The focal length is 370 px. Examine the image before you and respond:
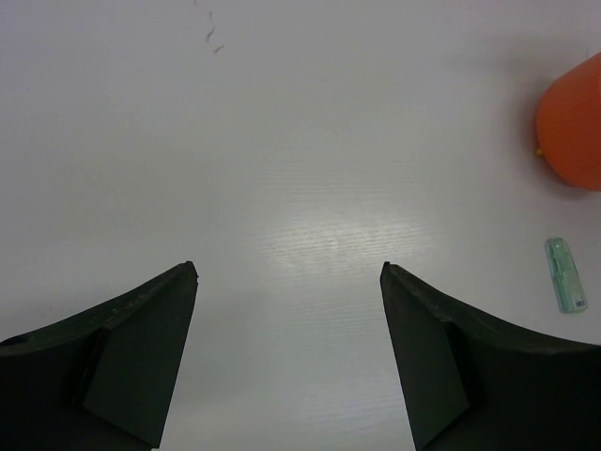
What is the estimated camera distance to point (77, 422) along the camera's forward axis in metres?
0.073

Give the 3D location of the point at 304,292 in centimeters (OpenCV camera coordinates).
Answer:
(0.1, 6.4, 35.4)

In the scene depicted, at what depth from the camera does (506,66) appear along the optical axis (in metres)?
0.441

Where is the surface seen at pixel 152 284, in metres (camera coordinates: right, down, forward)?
(-0.049, 0.019, 0.119)

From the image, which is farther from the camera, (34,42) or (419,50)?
(419,50)

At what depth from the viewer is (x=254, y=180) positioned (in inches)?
14.13

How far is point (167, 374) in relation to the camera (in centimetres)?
11.9

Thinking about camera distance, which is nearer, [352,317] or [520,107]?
[352,317]

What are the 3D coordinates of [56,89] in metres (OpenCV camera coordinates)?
(-0.226, -0.125, 0.333)

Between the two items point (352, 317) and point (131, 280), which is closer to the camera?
point (131, 280)

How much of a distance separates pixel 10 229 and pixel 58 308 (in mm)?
79

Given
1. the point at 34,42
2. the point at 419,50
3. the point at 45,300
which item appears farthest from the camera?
the point at 419,50

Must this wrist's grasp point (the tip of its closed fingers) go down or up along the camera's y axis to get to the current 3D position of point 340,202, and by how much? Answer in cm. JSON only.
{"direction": "up", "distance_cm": 4.2}

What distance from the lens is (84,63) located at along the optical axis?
342 millimetres

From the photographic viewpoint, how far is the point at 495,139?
0.423 m

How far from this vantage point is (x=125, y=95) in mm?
345

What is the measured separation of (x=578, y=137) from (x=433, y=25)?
201 mm

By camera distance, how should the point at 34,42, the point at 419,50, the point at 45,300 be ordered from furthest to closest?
the point at 419,50, the point at 34,42, the point at 45,300

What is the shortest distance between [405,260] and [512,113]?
0.750 feet

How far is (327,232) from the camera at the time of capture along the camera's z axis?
0.367 m

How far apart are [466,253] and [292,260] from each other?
19.0cm

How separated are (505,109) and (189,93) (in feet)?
1.178

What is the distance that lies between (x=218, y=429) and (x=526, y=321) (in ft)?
1.105

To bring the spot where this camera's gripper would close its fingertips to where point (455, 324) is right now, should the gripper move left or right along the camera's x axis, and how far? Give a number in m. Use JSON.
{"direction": "right", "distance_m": 0.041}

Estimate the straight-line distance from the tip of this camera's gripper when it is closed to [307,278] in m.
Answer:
0.210

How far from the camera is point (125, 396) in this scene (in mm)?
92

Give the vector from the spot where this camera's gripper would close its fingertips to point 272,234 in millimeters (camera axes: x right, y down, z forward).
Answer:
(-23, -10, 206)
